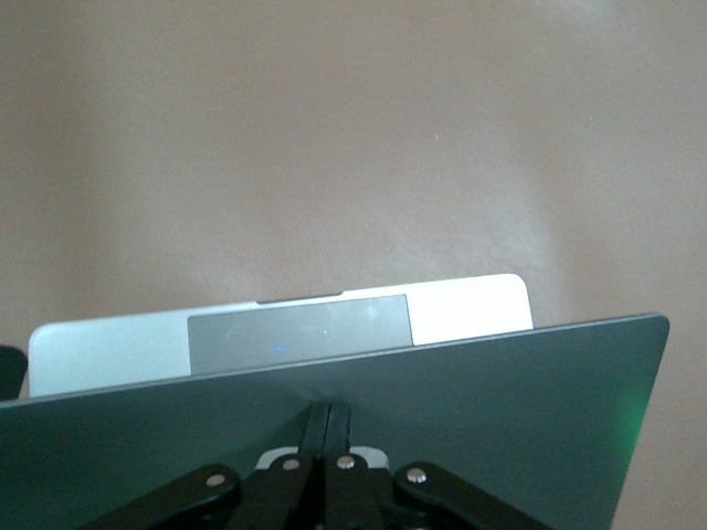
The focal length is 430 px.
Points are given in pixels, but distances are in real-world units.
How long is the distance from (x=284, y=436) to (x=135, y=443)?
5.4 centimetres

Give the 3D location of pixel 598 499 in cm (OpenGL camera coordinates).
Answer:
(10.2, -9.7, -18.0)

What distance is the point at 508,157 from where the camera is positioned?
1.028 feet

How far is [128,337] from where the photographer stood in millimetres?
247

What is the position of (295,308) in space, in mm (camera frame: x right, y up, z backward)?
(-38, -24, -266)

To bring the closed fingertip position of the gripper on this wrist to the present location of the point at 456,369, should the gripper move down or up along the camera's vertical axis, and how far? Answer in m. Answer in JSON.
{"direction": "up", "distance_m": 0.026}

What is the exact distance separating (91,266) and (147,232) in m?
0.038

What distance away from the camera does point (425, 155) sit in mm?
303

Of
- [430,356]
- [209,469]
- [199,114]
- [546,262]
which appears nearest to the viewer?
[209,469]

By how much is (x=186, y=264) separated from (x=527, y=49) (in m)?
0.301

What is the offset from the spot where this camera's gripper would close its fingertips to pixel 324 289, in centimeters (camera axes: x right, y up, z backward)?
(-1.1, 4.9, -11.2)

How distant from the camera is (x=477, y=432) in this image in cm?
16.4

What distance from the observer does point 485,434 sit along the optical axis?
165mm

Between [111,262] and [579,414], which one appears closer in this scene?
[579,414]

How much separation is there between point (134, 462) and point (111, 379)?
103mm

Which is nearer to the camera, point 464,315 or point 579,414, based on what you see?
point 579,414

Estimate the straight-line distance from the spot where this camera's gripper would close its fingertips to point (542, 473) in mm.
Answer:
89

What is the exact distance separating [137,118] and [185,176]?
50mm

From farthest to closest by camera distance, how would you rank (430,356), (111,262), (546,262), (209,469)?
1. (546,262)
2. (111,262)
3. (430,356)
4. (209,469)

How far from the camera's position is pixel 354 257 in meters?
0.283

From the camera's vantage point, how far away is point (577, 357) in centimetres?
15.7

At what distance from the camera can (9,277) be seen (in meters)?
0.248

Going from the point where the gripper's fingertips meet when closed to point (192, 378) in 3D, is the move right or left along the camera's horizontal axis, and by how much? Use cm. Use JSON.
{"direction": "left", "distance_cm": 4.8}

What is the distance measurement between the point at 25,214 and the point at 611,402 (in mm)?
323

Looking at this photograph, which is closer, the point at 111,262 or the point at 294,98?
the point at 111,262

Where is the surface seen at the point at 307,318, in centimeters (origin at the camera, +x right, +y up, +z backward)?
(-3.1, -3.0, -26.6)

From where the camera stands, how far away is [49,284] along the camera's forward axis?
0.251m
